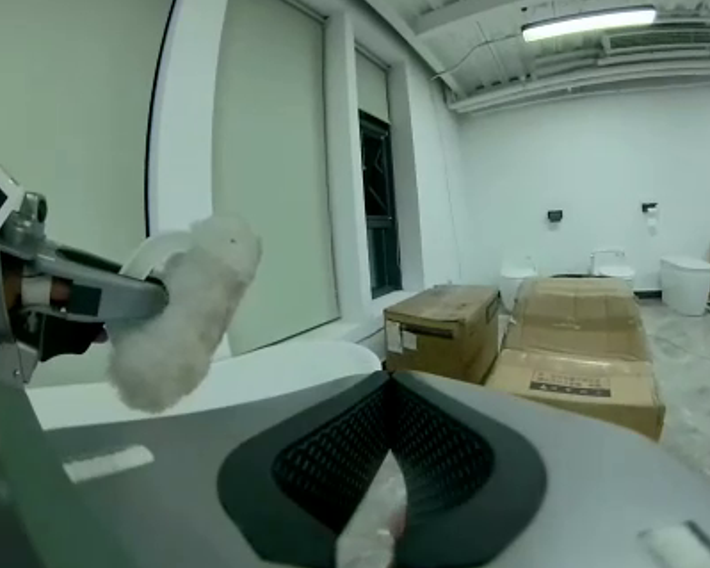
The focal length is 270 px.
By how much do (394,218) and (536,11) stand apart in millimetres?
2313

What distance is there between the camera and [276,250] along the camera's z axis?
137.6 centimetres

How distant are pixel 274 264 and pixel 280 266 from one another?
33 millimetres

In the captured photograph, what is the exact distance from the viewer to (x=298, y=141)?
1.41m

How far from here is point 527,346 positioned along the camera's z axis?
0.95 meters

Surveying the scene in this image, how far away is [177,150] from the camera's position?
2.716 feet

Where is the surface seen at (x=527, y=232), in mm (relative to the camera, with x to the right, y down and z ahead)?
(2020, -572, 2728)

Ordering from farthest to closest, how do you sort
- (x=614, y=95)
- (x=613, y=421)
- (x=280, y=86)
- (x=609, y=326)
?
1. (x=614, y=95)
2. (x=280, y=86)
3. (x=609, y=326)
4. (x=613, y=421)

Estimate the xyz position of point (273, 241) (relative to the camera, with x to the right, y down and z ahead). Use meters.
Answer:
(-0.421, -0.212, 1.354)

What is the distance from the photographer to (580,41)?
4.828ft

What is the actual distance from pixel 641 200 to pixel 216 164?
3.77m

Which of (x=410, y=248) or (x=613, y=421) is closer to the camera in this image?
(x=613, y=421)

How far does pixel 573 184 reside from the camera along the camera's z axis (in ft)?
7.51

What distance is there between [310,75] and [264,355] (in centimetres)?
163.1

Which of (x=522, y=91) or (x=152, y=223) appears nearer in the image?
(x=152, y=223)

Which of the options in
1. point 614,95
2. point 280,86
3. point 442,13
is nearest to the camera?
point 280,86

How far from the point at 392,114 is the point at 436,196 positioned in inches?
34.35

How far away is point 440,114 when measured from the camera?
8.173 feet

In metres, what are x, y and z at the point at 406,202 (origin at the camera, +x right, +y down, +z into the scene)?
(0.432, -0.694, 2.182)

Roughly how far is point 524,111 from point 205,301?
371.4 centimetres

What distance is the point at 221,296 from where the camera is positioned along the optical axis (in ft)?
0.68

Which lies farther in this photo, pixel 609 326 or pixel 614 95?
pixel 614 95

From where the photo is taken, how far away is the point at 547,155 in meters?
2.40
